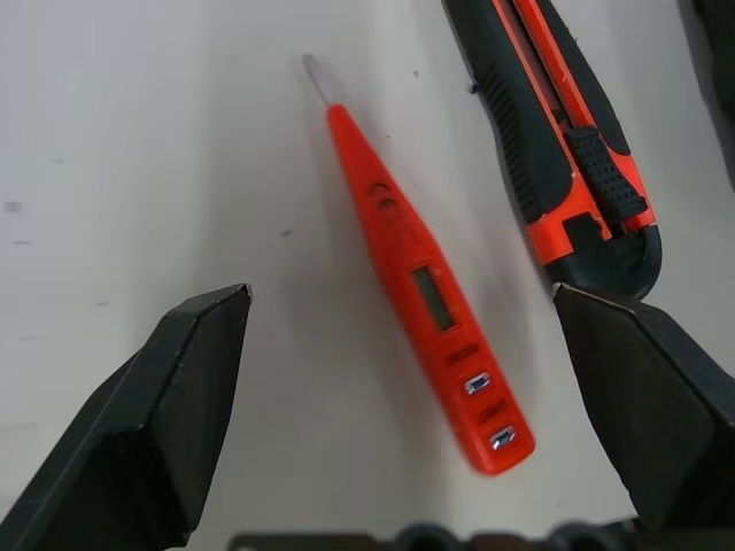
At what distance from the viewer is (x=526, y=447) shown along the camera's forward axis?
116 mm

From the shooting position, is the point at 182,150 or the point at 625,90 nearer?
the point at 182,150

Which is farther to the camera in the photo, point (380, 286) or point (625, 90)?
point (625, 90)

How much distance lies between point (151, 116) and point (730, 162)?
189 mm

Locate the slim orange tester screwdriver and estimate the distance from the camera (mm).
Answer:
[418, 287], 119 mm

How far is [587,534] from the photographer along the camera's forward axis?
0.05 meters

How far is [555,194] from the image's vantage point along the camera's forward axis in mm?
132

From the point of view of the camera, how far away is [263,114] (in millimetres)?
123

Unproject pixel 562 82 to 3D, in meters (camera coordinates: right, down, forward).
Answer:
(0.060, -0.061, 0.139)

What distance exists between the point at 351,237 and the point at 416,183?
0.03 meters

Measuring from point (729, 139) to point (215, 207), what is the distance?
0.18m

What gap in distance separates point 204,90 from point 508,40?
0.306ft

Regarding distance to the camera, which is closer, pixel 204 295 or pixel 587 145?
pixel 204 295

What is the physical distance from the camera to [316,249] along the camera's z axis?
0.12m

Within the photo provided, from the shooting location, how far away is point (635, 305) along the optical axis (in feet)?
0.25

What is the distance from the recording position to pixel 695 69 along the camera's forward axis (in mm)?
163

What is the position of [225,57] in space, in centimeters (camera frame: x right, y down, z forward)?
(-3.9, -6.1, 12.4)

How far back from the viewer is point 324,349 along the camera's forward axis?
0.11 m
